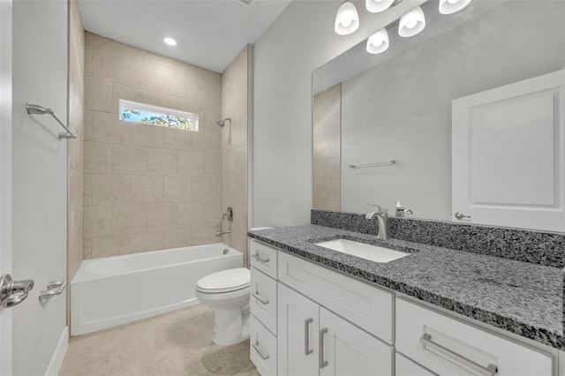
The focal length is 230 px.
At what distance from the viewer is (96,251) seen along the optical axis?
2557 millimetres

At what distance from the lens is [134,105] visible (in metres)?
2.79

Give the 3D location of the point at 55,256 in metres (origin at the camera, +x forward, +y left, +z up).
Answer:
(1.47, 1.42, -0.43)

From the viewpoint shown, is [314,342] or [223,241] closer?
[314,342]

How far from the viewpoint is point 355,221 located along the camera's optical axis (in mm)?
1489

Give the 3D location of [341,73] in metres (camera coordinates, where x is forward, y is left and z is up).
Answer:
(1.63, -0.41, 0.79)

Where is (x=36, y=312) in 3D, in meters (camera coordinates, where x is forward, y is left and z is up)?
(1.15, 1.21, -0.61)

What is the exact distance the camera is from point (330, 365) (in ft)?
2.99

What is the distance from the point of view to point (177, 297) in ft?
7.75

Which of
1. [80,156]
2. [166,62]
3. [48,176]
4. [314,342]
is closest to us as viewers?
[314,342]

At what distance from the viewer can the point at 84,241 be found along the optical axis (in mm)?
2510

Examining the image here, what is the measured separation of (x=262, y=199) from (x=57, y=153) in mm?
1621

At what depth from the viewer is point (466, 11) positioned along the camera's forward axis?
106 centimetres

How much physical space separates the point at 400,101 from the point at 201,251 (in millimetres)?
2806

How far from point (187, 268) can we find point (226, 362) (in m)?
1.08

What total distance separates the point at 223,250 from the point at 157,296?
3.05ft

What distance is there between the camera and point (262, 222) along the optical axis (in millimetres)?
2492

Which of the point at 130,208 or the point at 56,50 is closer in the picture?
the point at 56,50

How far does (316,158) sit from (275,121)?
721 millimetres

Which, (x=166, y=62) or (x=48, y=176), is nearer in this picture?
(x=48, y=176)

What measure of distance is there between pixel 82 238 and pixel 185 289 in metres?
1.22

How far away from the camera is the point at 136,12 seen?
2.21 metres

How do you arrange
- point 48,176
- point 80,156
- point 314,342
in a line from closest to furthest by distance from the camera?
point 314,342
point 48,176
point 80,156
